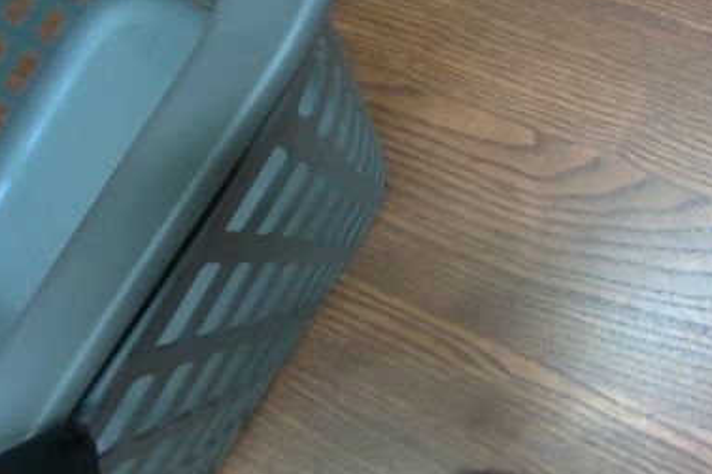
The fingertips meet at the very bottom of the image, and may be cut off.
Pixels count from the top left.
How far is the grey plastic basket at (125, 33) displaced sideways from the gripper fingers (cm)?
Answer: 18.4 cm to the left
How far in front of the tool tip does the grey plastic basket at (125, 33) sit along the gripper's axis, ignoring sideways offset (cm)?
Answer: about 34.4 cm
